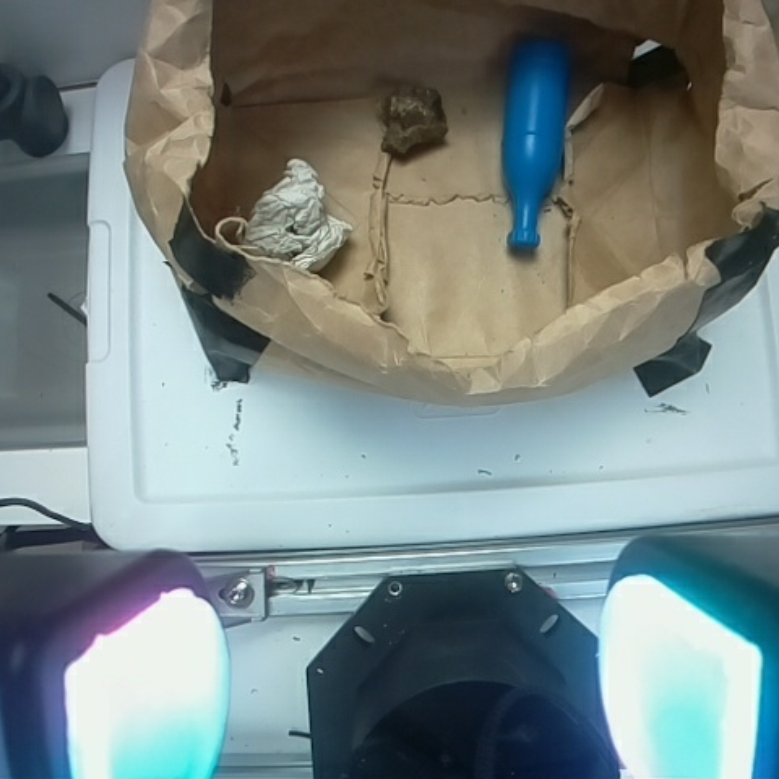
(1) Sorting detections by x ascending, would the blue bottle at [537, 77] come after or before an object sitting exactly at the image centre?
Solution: after
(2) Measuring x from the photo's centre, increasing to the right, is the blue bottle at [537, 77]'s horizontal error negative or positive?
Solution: positive
